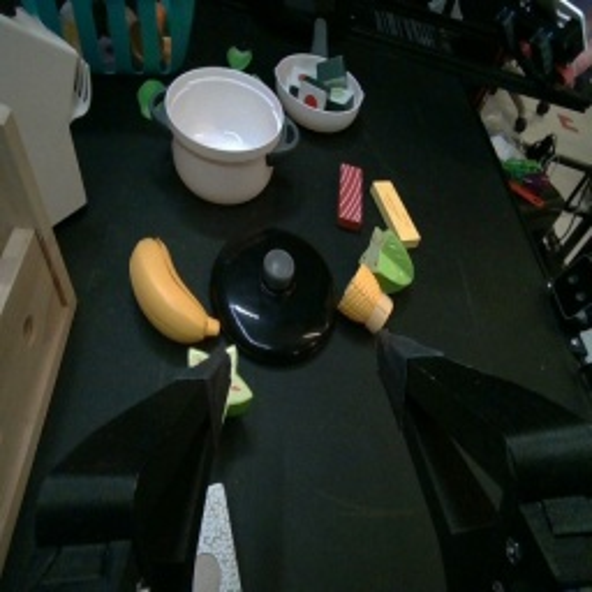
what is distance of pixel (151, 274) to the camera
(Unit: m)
0.254 m.
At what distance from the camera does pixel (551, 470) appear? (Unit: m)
About 0.071 m from the camera.
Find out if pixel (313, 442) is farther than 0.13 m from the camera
Yes.
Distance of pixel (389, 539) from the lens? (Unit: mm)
That's 227 mm.
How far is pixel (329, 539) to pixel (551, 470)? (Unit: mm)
I'd say 175 mm.
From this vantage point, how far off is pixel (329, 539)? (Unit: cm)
Looks like 22.0 cm.
